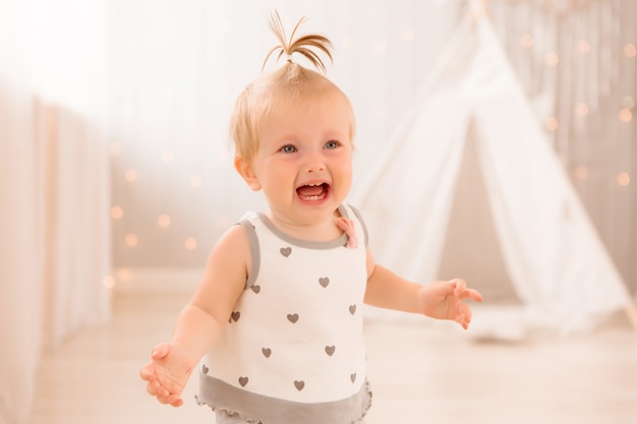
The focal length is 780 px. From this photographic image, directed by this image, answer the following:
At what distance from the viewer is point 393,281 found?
1192mm

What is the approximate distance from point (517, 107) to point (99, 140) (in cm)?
154

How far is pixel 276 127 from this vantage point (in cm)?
102

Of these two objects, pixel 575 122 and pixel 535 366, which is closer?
pixel 535 366

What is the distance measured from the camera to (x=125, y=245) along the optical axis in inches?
149

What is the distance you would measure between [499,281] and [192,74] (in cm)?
170

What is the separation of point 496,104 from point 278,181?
6.95 ft

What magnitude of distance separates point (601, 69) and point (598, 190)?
550 mm

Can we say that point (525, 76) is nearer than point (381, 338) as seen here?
No

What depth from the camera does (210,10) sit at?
145 inches

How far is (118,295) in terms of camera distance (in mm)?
3596

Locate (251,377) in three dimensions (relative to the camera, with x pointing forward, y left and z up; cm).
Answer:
(102, 9, -22)

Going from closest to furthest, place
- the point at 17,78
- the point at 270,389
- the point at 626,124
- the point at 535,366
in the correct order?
the point at 270,389 → the point at 17,78 → the point at 535,366 → the point at 626,124

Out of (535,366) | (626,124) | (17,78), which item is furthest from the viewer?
(626,124)

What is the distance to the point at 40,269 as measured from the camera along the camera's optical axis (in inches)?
85.8

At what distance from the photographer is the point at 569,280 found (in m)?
2.86

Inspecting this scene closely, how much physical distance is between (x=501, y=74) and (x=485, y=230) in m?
0.67

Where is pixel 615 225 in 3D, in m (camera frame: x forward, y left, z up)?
(3.61, -1.37, -0.06)

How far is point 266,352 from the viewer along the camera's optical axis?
102 cm

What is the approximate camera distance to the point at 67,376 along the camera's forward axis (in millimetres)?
2217

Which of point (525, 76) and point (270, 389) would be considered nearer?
point (270, 389)

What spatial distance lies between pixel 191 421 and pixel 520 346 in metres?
1.22

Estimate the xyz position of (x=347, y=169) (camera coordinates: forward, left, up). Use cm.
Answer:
(105, -4, 6)
